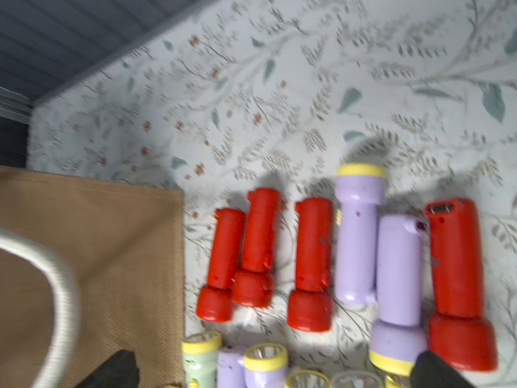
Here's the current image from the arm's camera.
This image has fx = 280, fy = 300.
As viewed by the camera, the gripper fingers sit, relative to the adjacent lavender flashlight near (362,179), on the left.
camera-frame move from the end red flashlight near (311,300) to the adjacent lavender flashlight near (362,179): 4.5 centimetres right, 10.7 centimetres up and 1.3 centimetres back
